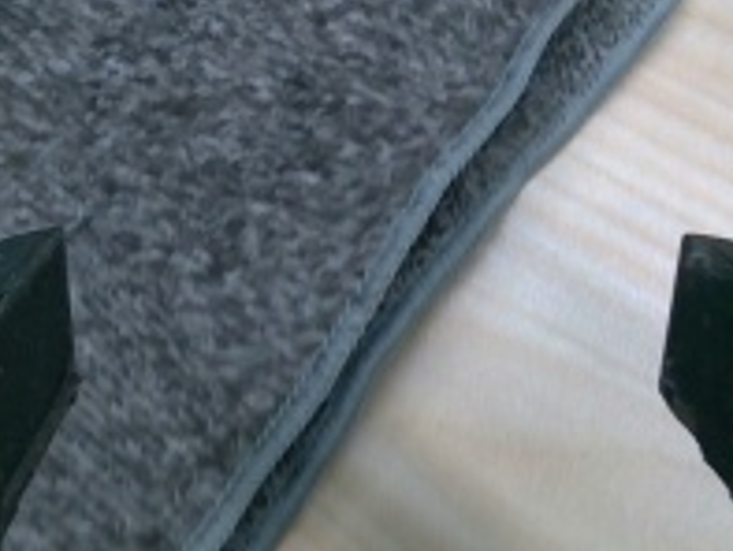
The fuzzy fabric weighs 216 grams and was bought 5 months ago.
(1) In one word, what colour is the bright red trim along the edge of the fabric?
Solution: Grey
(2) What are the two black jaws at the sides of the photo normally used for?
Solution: Grasping objects
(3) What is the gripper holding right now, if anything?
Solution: Nothing
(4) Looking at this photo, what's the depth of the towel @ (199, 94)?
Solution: 166 mm
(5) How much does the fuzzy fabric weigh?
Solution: The fuzzy fabric weighs 216 grams.
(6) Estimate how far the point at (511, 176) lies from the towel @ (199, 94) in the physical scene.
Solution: 67 mm
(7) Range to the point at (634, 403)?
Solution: 154 mm
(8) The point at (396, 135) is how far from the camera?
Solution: 162 mm
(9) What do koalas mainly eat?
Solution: Koalas mainly eat eucalyptus leaves.
